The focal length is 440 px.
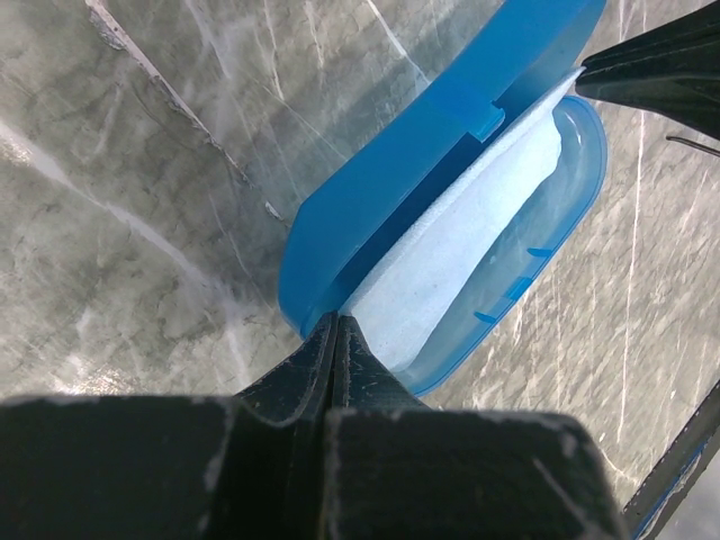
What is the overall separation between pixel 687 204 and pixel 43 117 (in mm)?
371

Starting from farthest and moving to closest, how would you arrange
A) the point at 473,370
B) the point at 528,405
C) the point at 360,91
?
the point at 528,405, the point at 473,370, the point at 360,91

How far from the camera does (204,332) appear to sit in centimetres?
15.7

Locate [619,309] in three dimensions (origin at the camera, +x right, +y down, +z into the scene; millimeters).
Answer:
(181, 26, 302)

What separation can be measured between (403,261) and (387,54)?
76mm

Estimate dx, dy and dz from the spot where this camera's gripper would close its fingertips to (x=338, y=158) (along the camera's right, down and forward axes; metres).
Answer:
(-0.002, -0.060, 0.014)

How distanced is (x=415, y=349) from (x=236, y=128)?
11.5cm

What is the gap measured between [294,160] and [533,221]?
11.9cm

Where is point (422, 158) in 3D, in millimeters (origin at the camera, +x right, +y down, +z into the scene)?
(18, -32, 123)

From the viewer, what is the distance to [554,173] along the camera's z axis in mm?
208

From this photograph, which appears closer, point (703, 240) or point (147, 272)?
point (147, 272)

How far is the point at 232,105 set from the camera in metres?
0.139

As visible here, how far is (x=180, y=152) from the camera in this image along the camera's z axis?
0.135 m

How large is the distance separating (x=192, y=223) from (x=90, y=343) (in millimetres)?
50

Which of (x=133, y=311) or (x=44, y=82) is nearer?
(x=44, y=82)

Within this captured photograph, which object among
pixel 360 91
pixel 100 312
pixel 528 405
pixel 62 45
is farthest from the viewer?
pixel 528 405

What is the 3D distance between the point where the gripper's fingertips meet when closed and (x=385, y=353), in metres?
0.038

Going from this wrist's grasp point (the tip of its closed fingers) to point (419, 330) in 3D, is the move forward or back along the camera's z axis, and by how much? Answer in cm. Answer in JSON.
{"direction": "forward", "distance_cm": 4.1}

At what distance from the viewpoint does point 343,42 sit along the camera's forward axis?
0.151 metres

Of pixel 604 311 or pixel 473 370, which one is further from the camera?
pixel 604 311

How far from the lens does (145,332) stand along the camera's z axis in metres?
0.146

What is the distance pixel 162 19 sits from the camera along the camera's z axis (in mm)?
123

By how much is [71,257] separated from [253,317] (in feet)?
0.203

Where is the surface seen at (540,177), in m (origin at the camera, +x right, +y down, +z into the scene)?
(0.080, -0.042, 0.193)

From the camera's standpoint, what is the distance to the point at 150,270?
141mm

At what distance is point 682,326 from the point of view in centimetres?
36.4

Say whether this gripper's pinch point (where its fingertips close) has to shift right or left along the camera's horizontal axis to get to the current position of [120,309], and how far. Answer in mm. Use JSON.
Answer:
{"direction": "left", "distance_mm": 70}
